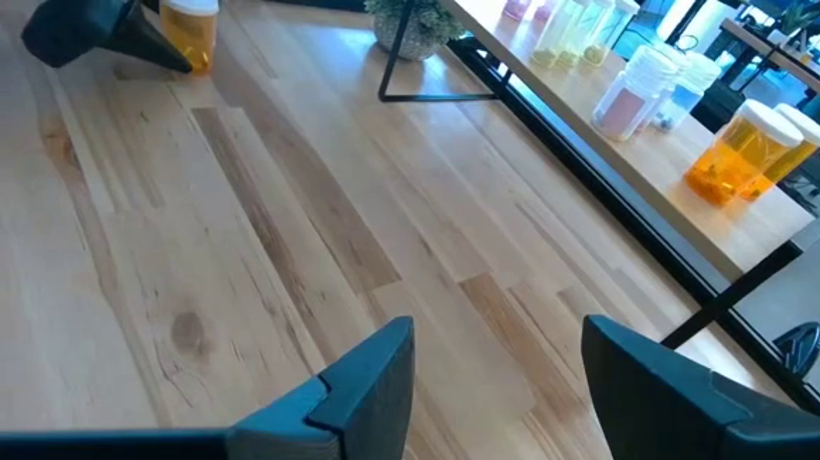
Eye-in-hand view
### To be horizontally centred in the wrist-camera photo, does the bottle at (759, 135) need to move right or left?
left

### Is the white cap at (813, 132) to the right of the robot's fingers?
yes

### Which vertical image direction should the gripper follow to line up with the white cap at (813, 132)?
up

